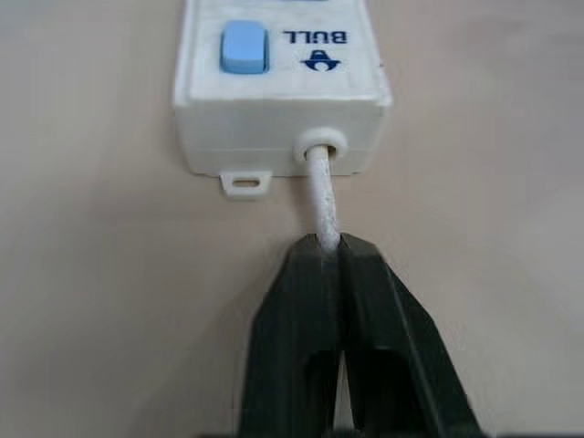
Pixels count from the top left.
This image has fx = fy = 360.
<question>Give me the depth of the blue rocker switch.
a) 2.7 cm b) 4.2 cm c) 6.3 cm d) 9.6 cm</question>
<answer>d)</answer>
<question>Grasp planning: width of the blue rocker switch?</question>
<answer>1.3 cm.</answer>
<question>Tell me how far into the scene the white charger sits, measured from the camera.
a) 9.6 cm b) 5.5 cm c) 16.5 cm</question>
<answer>a)</answer>
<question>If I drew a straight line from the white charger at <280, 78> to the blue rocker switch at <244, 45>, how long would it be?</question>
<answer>1.4 cm.</answer>
